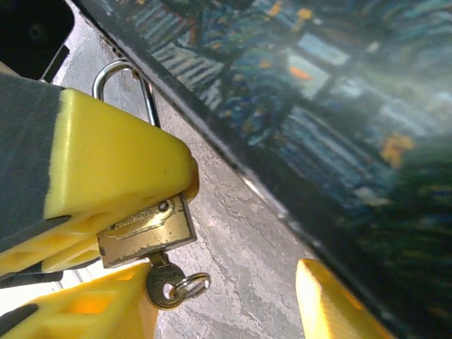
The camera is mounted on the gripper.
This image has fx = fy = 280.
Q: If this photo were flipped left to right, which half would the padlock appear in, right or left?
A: Right
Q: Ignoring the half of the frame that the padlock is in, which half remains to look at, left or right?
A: Right
